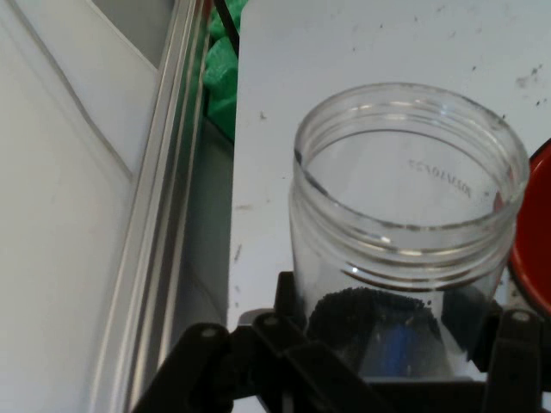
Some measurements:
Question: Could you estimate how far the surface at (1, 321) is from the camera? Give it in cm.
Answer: about 51.0 centimetres

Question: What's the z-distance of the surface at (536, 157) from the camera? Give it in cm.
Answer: about 29.6 centimetres

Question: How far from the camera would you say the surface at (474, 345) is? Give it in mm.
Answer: about 152 millimetres

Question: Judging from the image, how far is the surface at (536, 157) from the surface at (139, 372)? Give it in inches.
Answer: about 15.9 inches

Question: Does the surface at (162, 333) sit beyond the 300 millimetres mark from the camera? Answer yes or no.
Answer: yes

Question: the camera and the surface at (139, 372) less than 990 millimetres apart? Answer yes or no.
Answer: yes

